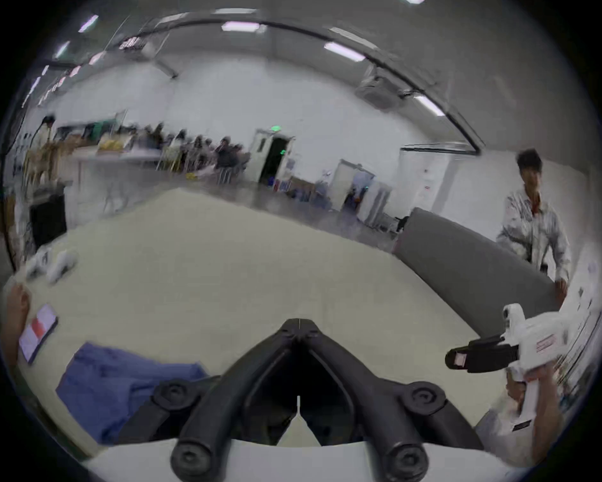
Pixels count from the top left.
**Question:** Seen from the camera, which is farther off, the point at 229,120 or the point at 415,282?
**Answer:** It's the point at 229,120.

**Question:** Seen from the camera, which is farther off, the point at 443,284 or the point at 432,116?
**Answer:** It's the point at 432,116.

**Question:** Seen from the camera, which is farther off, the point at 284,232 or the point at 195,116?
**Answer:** It's the point at 195,116.

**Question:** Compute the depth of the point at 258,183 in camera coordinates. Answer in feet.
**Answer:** Close to 23.1 feet.

